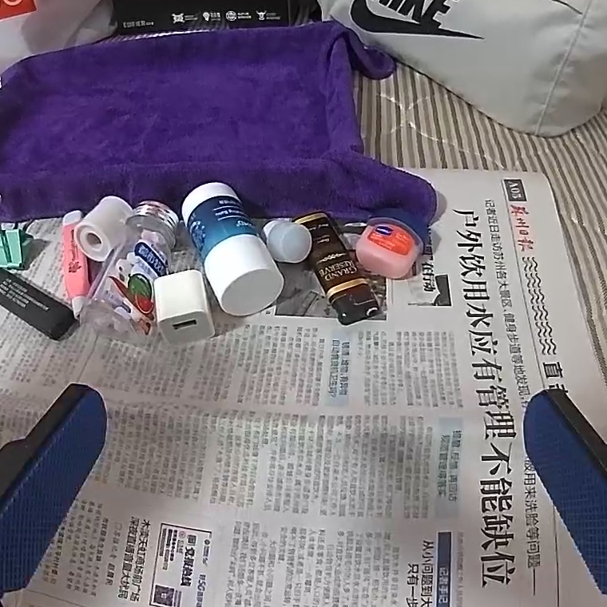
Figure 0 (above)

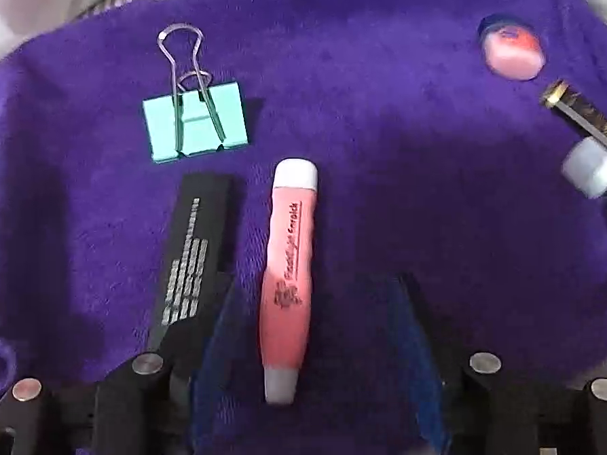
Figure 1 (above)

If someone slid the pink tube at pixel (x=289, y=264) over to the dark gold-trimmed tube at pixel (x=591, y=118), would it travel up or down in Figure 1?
up
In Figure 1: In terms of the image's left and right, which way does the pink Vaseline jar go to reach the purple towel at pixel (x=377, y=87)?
left
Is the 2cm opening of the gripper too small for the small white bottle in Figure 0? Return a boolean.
true
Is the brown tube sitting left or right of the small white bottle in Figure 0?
right
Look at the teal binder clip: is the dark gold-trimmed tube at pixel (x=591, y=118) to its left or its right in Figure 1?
right
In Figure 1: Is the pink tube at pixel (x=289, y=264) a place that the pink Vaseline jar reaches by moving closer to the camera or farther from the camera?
closer
